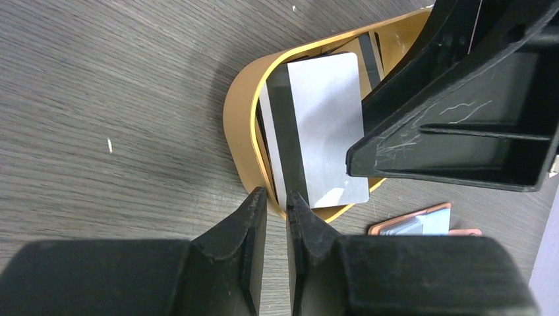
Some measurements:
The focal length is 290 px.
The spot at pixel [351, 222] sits 0.252 metres from the camera.
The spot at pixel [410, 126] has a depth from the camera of 0.122 metres.
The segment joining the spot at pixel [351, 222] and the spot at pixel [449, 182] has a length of 0.132 metres.
